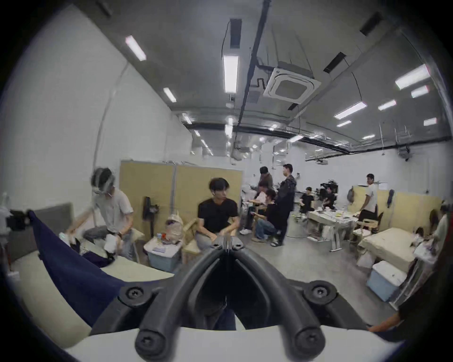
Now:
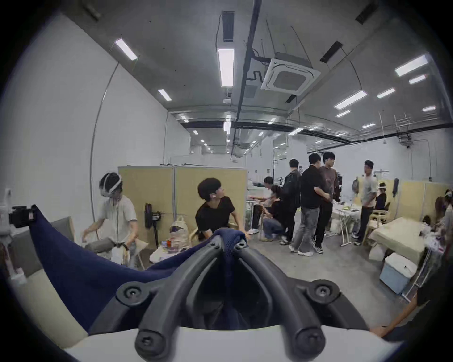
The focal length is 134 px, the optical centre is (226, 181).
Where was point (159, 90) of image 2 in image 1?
[165, 91]
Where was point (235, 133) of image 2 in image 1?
[236, 136]
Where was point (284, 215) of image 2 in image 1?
[277, 218]
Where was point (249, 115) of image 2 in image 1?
[251, 120]
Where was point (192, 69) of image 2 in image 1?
[198, 72]
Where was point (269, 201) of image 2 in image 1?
[264, 204]
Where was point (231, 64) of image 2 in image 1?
[235, 71]
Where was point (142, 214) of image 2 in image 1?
[139, 206]
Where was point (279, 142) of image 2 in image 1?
[279, 148]
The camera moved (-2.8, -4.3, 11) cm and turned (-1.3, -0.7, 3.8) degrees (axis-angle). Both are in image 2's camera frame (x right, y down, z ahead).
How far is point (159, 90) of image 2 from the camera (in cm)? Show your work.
Same point in image 1: (165, 91)
Lens distortion: too large to triangulate
Depth by eye: about 496.8 cm
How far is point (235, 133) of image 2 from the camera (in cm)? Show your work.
Same point in image 1: (236, 136)
Lens distortion: small
With the camera's turn undone = (236, 136) rotated by (1.3, 0.7, -3.8) degrees = (235, 132)
Parallax in y = 132 - 133 = -1 px, too small to triangulate
Depth by eye: about 705.6 cm
